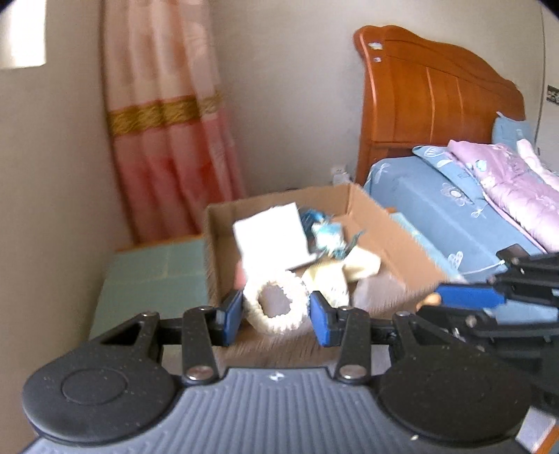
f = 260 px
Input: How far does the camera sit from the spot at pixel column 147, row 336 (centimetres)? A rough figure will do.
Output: 7 centimetres
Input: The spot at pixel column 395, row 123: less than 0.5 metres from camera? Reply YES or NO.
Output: NO
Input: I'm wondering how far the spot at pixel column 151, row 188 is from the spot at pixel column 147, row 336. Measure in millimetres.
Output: 612 millimetres
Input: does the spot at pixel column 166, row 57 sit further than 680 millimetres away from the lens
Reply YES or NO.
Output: NO
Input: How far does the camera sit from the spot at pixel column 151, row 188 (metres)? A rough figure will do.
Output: 0.60 metres
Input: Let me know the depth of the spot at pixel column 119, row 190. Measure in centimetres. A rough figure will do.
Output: 57 centimetres
